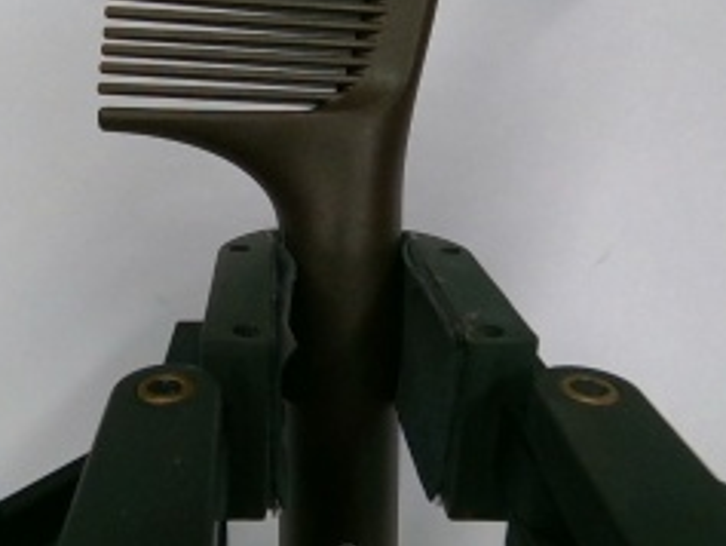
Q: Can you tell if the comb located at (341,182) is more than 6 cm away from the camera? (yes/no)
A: yes
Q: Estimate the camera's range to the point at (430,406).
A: 8.6 cm
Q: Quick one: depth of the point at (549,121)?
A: 19.1 cm
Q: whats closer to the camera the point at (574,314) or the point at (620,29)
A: the point at (574,314)
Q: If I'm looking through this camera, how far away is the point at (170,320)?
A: 15.9 cm
